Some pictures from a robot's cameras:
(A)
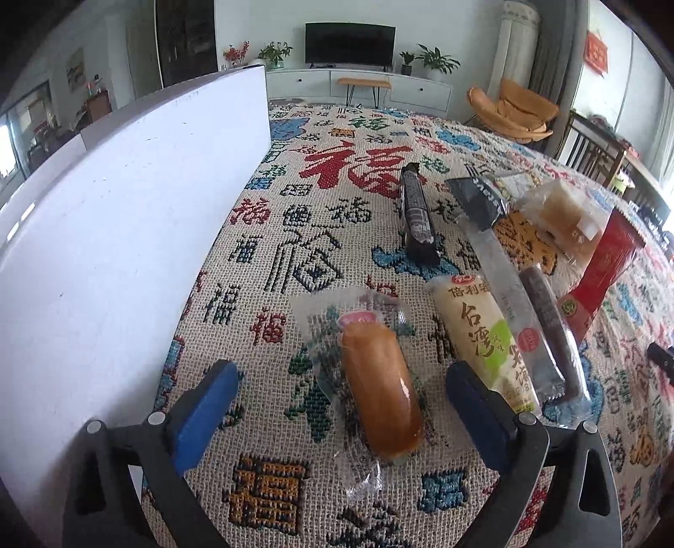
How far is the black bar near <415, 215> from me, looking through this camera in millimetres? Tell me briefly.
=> Around 151 millimeters.
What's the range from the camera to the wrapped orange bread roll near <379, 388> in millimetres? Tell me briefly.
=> 93 millimeters.
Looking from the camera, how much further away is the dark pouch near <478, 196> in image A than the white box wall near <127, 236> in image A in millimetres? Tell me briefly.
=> Around 80 millimeters deeper.
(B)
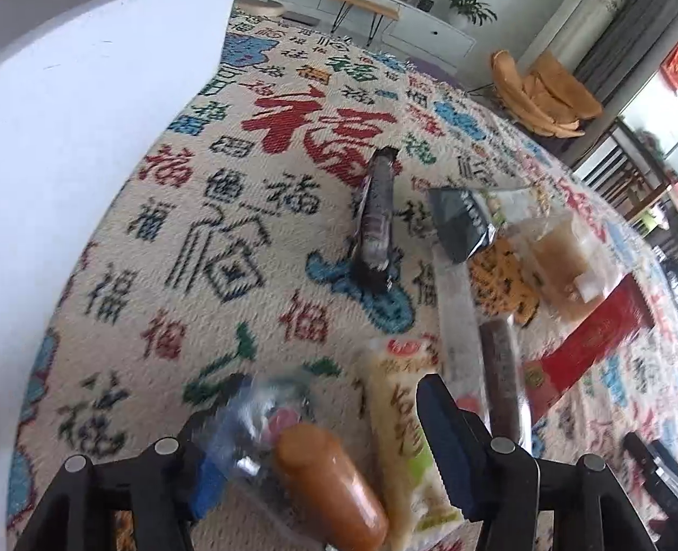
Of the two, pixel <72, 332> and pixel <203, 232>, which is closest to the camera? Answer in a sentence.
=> Pixel <72, 332> is closer.
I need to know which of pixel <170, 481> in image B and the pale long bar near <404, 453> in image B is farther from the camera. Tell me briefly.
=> The pale long bar near <404, 453> in image B.
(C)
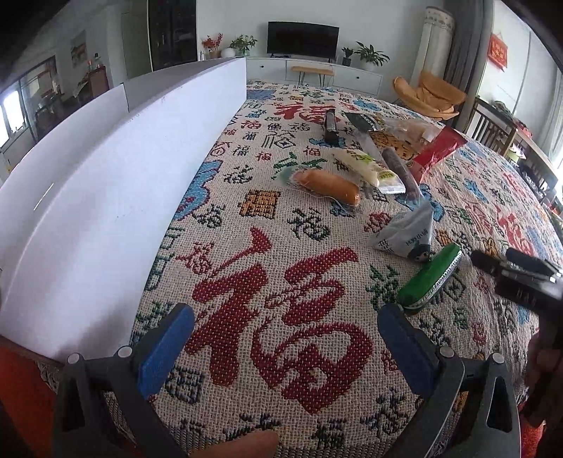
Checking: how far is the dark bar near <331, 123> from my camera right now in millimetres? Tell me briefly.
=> Somewhere near 268 millimeters.
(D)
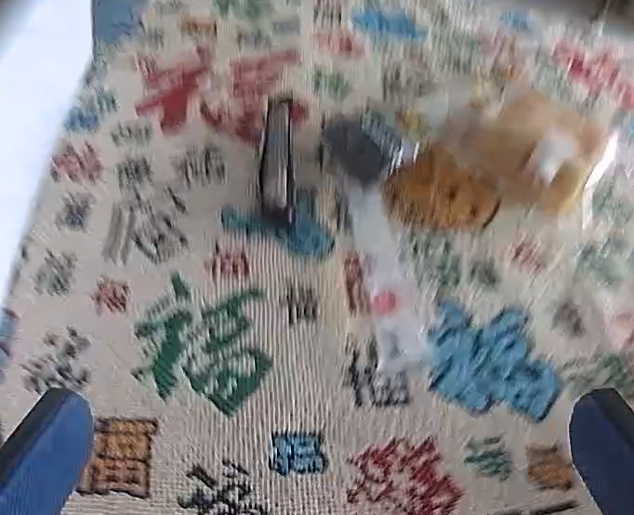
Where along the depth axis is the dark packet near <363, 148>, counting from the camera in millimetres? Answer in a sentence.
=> I'd estimate 317 millimeters.
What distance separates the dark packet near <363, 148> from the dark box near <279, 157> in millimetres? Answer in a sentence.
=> It comes to 47 millimeters.
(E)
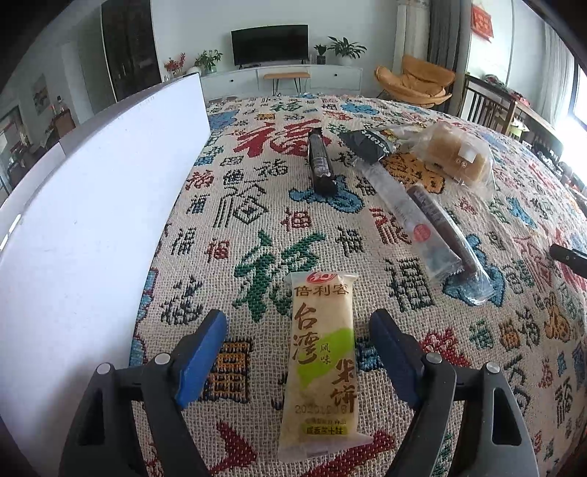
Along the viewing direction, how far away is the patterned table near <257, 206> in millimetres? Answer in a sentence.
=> It's roughly 176 millimeters from the lens.
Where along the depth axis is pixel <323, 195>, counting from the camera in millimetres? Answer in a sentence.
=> I'd estimate 181 millimeters.
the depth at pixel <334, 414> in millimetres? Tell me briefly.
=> 75 millimeters from the camera.
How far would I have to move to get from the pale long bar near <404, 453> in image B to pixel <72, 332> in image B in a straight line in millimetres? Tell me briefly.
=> Straight line: 139 millimeters.
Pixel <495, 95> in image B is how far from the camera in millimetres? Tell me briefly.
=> Estimated at 1750 millimeters.
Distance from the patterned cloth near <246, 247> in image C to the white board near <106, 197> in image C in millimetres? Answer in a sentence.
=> It comes to 105 millimeters.
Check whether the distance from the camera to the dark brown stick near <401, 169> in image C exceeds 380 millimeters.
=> no
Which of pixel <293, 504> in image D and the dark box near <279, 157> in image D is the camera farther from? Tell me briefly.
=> The dark box near <279, 157> in image D, I'd say.
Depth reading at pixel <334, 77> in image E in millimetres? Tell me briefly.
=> 1944 millimeters or so.
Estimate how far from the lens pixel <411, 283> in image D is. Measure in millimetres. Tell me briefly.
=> Looks like 296 millimeters.
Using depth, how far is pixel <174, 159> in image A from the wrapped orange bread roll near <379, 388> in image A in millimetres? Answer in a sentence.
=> The distance is about 141 millimeters.
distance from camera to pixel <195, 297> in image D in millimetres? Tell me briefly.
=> 268 millimeters.
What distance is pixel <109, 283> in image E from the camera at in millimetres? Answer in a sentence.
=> Pixel <109, 283> in image E sits about 92 millimeters away.
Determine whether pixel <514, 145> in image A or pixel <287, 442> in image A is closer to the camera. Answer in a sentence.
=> That's pixel <287, 442> in image A.
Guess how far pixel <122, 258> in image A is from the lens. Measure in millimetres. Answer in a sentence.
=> It's about 75 millimeters away.
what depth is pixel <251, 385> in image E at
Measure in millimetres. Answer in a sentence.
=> It's 97 millimeters away.
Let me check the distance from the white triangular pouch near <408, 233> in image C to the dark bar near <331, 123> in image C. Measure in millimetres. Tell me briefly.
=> Roughly 203 millimeters.
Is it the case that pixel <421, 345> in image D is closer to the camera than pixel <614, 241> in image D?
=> yes
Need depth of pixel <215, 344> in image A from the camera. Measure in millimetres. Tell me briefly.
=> About 118 millimeters from the camera.
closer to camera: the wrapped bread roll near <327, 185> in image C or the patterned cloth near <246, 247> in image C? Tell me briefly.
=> Should be the patterned cloth.
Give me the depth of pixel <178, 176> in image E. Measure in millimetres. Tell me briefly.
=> Roughly 189 millimeters.
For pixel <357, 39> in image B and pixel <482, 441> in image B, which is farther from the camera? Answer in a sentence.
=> Pixel <357, 39> in image B is more distant.
